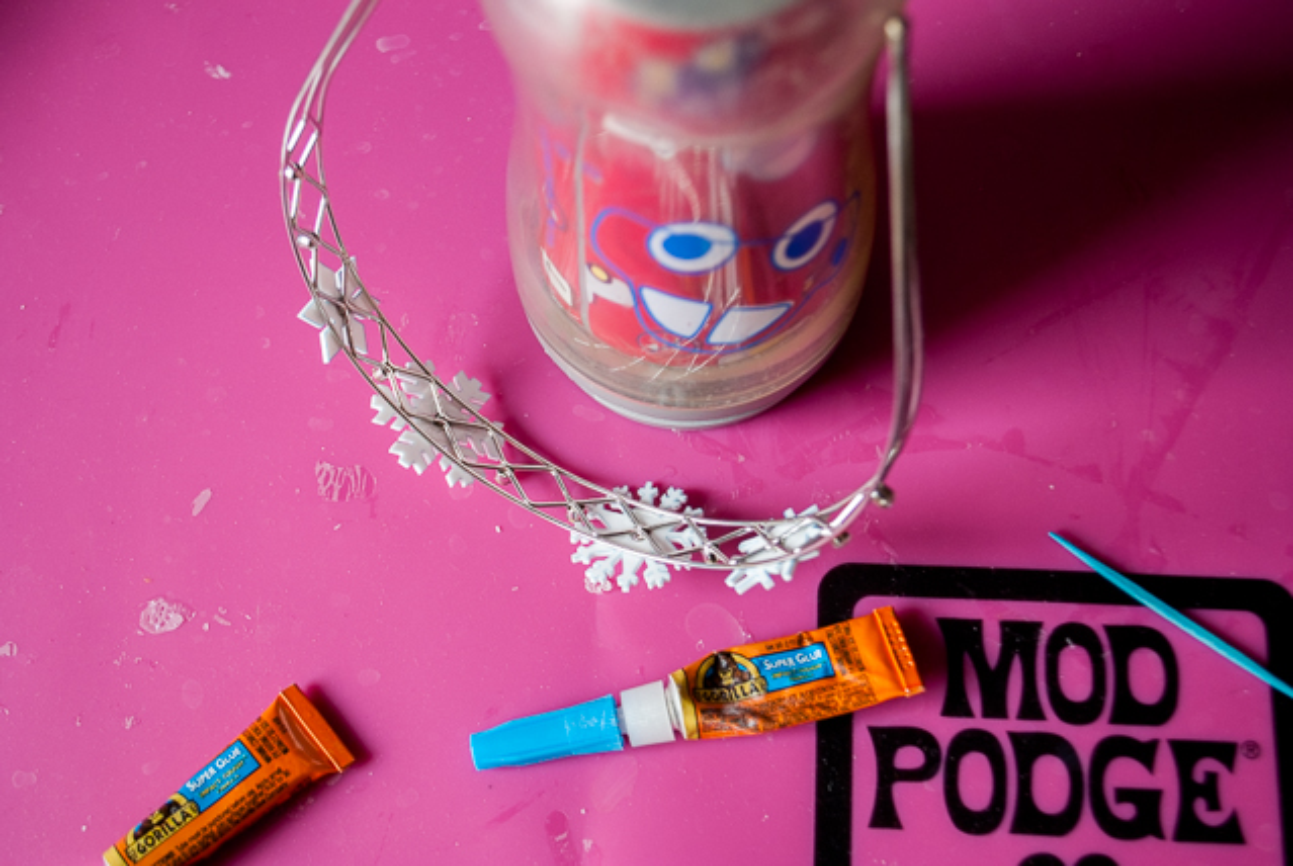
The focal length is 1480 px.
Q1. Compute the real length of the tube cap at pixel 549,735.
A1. Probably 26 mm.

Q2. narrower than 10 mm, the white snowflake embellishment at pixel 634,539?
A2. no

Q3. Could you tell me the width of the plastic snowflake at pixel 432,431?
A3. About 25 mm.

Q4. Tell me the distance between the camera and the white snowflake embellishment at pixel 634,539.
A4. I'd say 264 mm.

